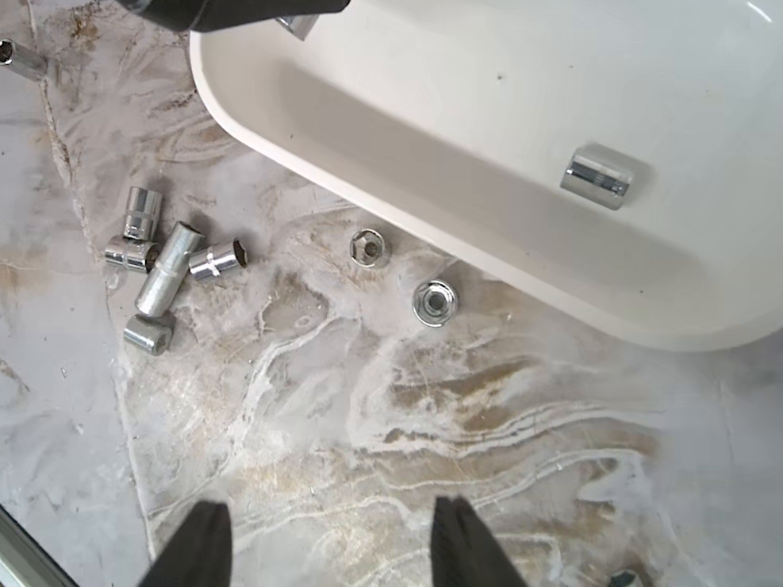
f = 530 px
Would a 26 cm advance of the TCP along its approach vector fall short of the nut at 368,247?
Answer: no
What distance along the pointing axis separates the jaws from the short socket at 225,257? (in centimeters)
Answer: 16.9 cm
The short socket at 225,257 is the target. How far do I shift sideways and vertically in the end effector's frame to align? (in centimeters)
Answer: left: 5.6 cm; down: 4.6 cm
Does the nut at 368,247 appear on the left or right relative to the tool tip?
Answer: right
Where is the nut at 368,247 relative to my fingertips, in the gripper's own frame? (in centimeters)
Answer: right: 1.5 cm; down: 3.6 cm; forward: 16.0 cm
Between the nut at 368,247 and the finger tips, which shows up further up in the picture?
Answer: the nut at 368,247
